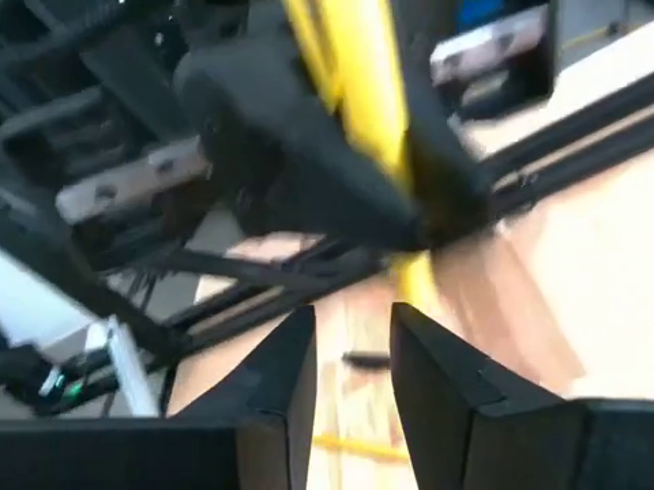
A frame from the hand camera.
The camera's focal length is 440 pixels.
The distance from the camera to the spot at (266, 106) comes out to 11.1cm.
The spot at (233, 195) and the spot at (192, 108) sit about 2.7cm from each other.
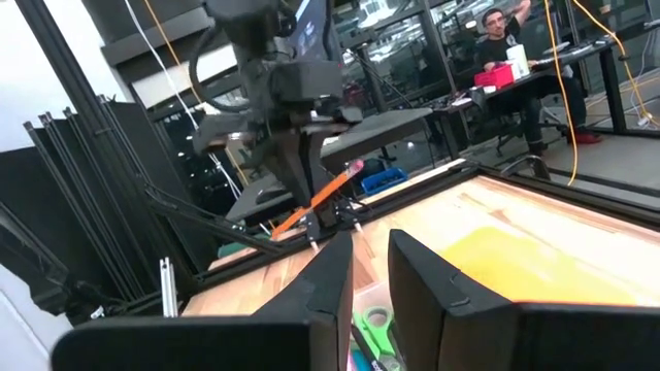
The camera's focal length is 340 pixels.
The distance from the camera to the spot at (441, 87) comes out to 358.5cm.
The spot at (406, 81) and the spot at (441, 87) sit about 38.6cm from each other.
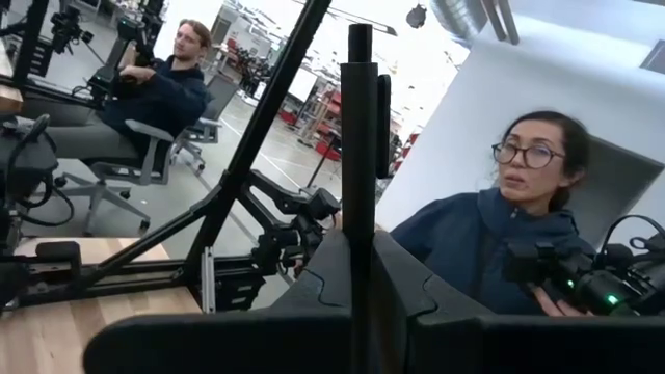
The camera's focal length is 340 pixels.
The distance from the camera to the spot at (284, 170) comes out to 461.4cm.
The spot at (603, 175) and the spot at (435, 162) sit about 135.1cm from each other.
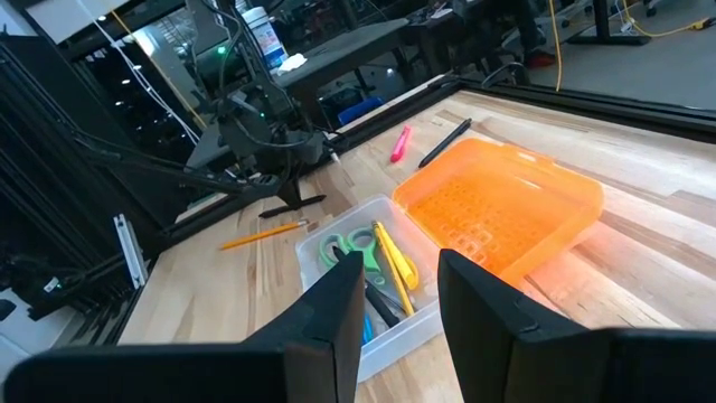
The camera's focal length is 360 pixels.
The distance from the camera to the spot at (511, 331) comes out to 6.0cm.
The spot at (96, 190) and the spot at (161, 139) sit about 308.9cm from each other.
